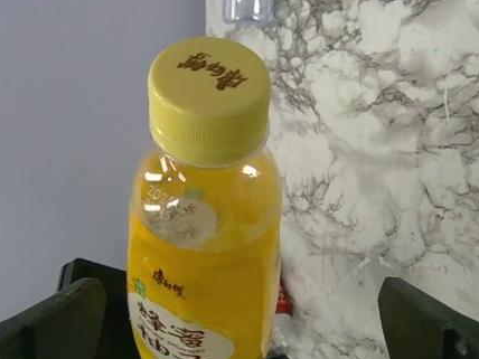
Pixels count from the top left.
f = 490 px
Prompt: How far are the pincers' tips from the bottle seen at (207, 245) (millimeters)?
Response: Estimated at 16 mm.

